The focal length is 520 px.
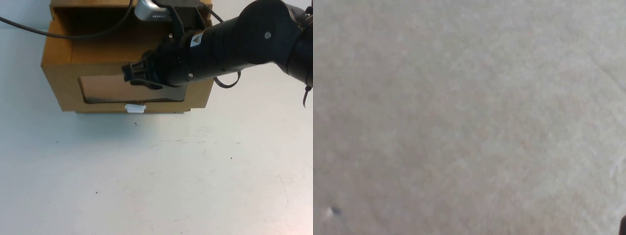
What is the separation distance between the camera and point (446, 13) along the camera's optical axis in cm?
16.8

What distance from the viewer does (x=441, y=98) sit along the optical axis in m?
0.15

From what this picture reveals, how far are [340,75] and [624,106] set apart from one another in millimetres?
84

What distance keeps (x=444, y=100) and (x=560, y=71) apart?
0.128 ft

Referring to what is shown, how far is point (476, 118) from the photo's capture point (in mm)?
146

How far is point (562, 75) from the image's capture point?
161mm

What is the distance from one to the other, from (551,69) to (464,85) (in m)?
0.03

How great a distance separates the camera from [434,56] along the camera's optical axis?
0.16 m

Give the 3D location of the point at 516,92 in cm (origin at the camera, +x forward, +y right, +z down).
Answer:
(15.4, 1.4, -0.7)

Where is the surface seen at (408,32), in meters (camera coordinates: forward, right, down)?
(0.159, -0.019, -0.026)

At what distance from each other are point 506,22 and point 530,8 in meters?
0.01

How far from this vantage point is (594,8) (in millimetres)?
183

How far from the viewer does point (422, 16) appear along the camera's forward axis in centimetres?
16.5

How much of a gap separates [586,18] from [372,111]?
8.2 cm

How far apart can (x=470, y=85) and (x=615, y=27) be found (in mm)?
59

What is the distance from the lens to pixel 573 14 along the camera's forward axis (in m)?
0.18

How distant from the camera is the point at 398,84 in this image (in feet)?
0.48

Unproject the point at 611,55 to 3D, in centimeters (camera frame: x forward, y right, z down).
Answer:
(17.0, 4.6, -2.0)
